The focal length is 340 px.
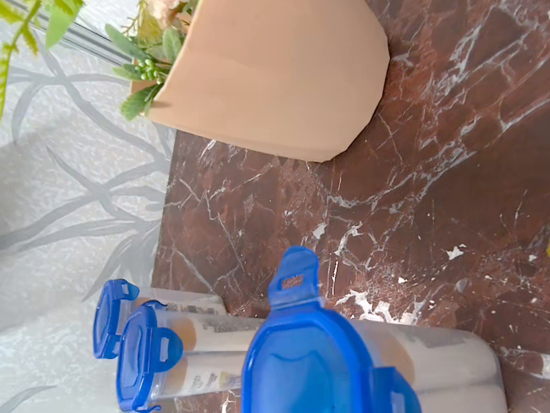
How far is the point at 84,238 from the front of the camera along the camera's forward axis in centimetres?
80.6

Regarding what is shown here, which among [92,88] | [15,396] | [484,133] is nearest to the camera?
[484,133]

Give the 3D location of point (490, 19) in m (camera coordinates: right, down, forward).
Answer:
(0.171, -0.137, 0.259)

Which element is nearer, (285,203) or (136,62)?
(136,62)

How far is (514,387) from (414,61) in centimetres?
26.4

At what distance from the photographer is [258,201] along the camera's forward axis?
491 mm

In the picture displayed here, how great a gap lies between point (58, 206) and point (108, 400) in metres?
0.403

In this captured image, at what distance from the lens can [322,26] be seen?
27.0cm

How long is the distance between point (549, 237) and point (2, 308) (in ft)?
2.870

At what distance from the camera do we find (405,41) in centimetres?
32.8

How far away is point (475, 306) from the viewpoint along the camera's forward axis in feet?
0.708

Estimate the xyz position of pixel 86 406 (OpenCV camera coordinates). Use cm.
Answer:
(-39.4, 40.0, 76.9)

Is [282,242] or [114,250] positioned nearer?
[282,242]

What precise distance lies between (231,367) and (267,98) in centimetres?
24.2

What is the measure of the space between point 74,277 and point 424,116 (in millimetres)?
769

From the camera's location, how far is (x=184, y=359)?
12.19 inches

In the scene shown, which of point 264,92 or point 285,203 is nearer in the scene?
point 264,92

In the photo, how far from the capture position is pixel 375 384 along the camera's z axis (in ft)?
0.365

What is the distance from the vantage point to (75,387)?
30.02 inches

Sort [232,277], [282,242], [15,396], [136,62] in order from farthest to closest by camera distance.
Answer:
[15,396], [232,277], [282,242], [136,62]

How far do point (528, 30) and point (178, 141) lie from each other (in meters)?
0.730

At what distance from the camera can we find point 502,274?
0.677 feet

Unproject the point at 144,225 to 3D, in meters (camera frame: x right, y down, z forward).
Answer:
(-0.301, 0.046, 0.876)
